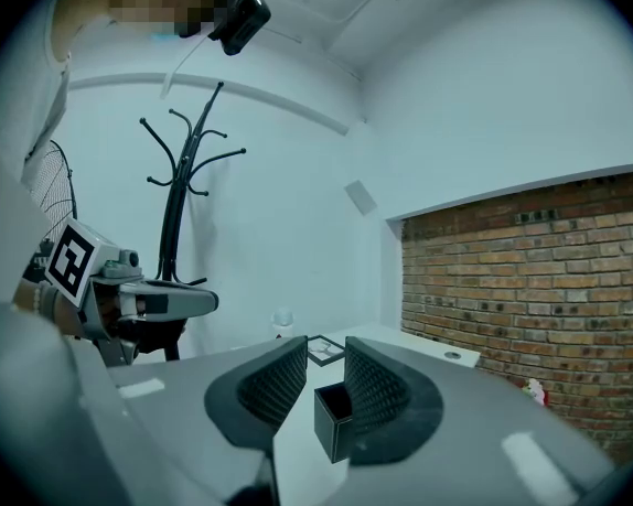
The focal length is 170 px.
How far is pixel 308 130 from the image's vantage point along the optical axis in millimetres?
920

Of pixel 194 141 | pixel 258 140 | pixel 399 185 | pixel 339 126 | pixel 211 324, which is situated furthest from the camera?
pixel 339 126

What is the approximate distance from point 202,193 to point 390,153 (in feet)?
3.395

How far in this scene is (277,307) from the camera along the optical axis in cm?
75.5

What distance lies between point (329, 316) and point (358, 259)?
39.1 centimetres

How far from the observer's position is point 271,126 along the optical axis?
81.0 cm

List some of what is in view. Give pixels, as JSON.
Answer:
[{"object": "pen holder", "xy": [330, 417]}]

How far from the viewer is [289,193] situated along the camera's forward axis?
2.737 feet

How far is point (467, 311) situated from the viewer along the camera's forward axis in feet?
1.974

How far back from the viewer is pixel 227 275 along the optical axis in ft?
2.206

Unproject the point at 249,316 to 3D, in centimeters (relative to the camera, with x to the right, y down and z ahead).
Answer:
(-30.0, 28.4, 69.4)

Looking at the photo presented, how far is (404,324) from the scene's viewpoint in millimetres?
904

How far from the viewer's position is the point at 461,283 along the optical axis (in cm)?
64.7

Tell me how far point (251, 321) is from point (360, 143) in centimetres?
117.3

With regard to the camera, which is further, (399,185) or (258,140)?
(399,185)

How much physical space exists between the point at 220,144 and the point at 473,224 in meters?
1.299

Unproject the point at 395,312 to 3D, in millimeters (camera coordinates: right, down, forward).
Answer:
(479, 365, 917)

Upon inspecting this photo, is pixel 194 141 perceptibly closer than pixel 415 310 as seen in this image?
Yes
